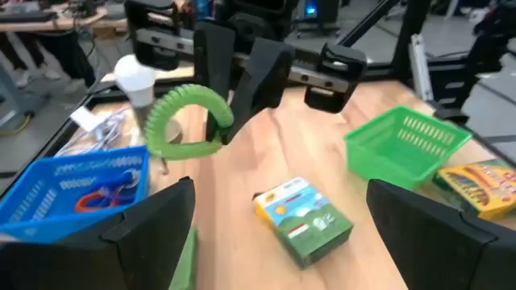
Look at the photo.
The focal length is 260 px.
If this photo were printed mirror-reversed across a two-page spread, which page would the green bin at [407, 145] be on, right or left?
=> left
For someone facing the lens head-on, which arm, right or left, would have to reach across their body to touch the blue bin at [72, 192]?
=> left
Which side of the image has the blue bin at [72, 192] in it, right or left?
=> left
